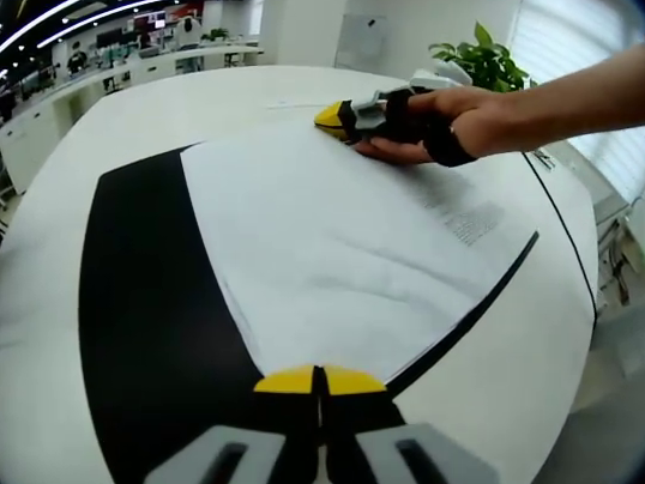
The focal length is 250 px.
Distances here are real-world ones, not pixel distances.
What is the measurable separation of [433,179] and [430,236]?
0.11 m

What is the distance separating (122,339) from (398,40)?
334.6cm

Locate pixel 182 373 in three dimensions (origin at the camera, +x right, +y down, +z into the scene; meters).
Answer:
(-0.074, 0.069, 0.106)

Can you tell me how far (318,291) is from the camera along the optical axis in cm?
15.3

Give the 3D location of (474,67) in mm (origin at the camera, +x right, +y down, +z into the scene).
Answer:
(476, -550, 543)

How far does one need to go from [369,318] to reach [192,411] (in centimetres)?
11.3

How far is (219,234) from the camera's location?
17.4 centimetres

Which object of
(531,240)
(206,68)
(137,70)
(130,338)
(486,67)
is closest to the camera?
(130,338)

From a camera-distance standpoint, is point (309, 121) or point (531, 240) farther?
point (309, 121)

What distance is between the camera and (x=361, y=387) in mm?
86

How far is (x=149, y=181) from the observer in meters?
0.21

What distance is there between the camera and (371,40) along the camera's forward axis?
240.9 cm

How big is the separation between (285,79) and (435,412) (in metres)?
0.77

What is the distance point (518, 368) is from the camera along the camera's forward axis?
0.427 ft

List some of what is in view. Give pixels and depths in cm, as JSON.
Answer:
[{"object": "black cover", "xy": [146, 298], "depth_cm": 13.0}, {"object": "sheet", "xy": [338, 239], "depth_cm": 18.5}]

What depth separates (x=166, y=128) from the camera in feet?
1.00

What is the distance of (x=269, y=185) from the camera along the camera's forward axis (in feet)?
0.73

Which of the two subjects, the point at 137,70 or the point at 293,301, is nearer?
the point at 293,301
